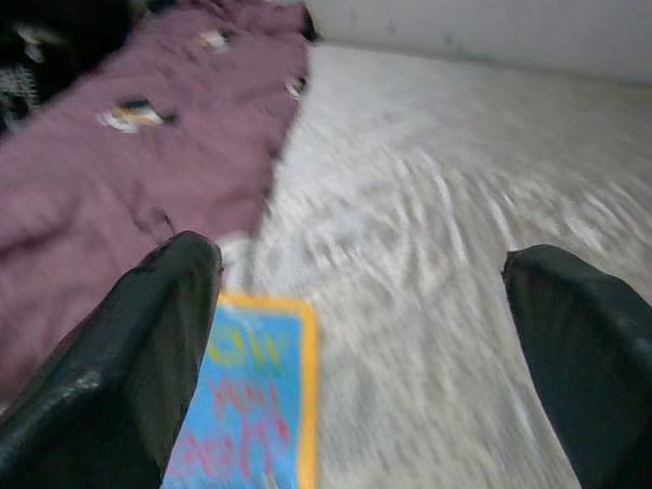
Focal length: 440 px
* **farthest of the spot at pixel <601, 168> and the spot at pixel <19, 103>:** The spot at pixel <19, 103>
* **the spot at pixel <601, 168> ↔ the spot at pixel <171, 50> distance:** 0.930 m
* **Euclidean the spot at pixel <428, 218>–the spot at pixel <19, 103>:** 1.095 m
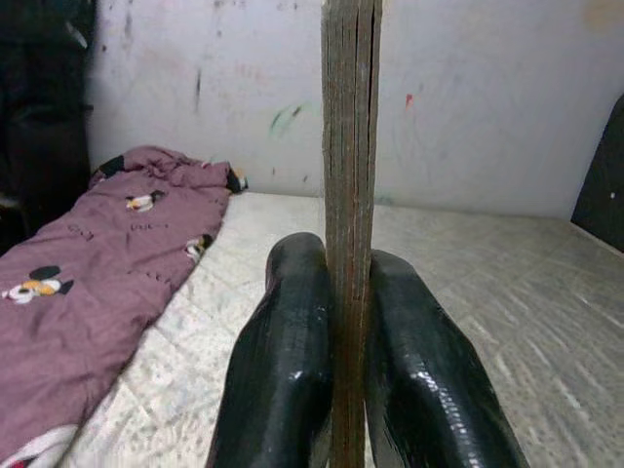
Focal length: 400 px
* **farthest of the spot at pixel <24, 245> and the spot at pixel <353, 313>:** The spot at pixel <24, 245>
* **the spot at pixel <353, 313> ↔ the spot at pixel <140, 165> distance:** 1.423 m
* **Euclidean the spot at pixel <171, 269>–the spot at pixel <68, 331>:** 0.245 m
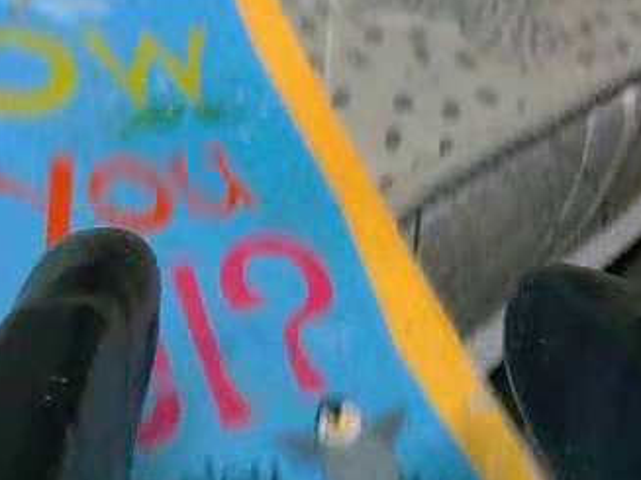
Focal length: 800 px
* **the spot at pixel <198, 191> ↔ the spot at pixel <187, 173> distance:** 0.005 m
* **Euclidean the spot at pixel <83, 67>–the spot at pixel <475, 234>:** 0.120 m
